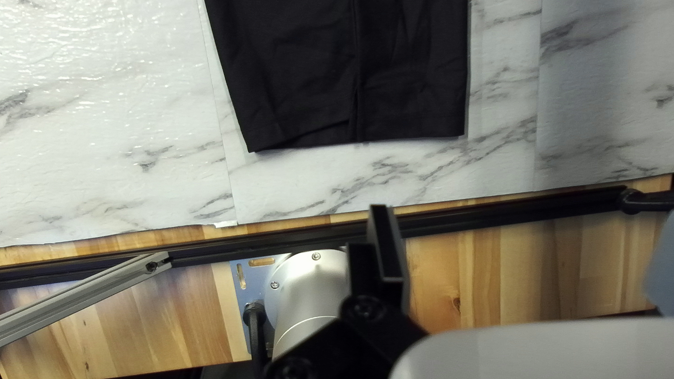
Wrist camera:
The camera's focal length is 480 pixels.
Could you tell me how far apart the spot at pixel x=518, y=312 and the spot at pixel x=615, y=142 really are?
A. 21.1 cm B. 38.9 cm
A
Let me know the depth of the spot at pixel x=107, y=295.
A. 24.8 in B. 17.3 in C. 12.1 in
B
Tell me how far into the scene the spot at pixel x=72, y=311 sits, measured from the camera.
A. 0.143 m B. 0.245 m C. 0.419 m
C
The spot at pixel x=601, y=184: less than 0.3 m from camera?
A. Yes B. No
B
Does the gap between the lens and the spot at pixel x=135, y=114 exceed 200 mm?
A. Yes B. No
A
